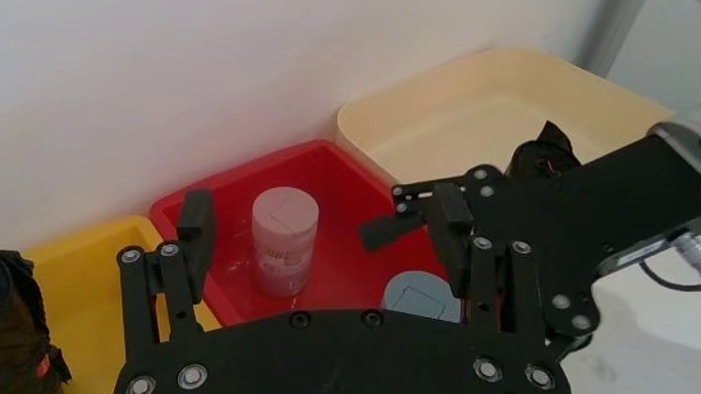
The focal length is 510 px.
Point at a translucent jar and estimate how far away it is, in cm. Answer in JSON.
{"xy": [285, 237], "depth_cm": 36.7}
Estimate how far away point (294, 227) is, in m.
0.37
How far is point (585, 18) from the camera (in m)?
0.82
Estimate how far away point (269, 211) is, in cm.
37.9
